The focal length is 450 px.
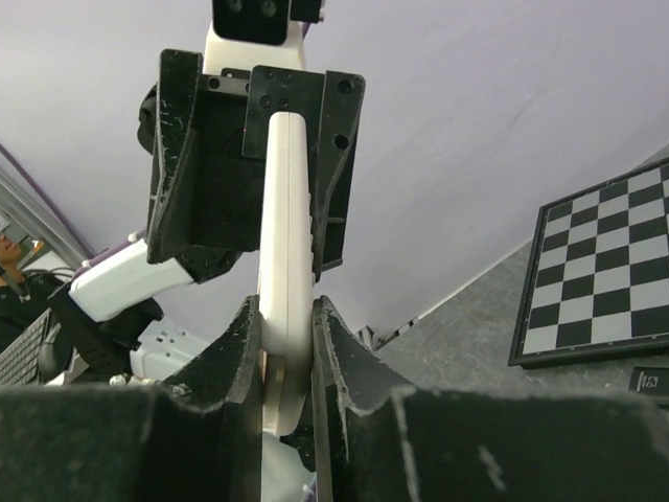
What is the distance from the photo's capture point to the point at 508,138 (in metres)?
0.740

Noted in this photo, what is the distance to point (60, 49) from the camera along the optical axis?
64.5cm

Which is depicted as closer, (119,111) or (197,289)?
(119,111)

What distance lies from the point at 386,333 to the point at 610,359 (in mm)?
409

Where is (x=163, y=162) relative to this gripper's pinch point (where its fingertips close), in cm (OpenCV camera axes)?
(-6.8, -6.0, 6.3)

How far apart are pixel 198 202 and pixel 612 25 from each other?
0.723 meters

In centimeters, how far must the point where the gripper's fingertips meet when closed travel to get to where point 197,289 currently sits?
68.7

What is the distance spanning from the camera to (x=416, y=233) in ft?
2.584

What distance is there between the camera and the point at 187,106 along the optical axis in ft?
0.715

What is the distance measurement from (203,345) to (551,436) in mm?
527

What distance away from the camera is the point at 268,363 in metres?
0.123

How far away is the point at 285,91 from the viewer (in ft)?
0.789

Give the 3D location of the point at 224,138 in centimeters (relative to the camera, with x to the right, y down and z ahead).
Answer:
(-5.9, -6.0, 23.7)

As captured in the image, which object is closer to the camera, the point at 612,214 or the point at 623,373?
the point at 623,373

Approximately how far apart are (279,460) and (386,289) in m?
0.338

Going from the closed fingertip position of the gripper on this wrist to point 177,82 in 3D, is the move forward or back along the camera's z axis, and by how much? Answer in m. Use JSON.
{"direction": "forward", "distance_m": 0.070}

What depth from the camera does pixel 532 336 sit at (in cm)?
53.5

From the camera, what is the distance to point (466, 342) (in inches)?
24.91

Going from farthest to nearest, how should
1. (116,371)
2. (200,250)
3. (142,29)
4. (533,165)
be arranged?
1. (533,165)
2. (142,29)
3. (116,371)
4. (200,250)

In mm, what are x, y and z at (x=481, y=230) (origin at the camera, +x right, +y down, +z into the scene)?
(247, -34, 792)

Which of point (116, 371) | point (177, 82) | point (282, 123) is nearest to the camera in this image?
point (282, 123)

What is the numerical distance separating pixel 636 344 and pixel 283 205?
425 mm

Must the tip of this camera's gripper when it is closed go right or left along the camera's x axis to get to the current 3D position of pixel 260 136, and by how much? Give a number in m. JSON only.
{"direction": "left", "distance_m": 0.024}

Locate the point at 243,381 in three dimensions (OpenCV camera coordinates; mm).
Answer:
(-16, 23, 78)

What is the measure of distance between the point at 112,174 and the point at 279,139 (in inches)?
25.13

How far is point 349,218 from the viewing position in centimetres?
77.0

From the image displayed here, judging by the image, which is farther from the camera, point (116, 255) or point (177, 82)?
point (116, 255)
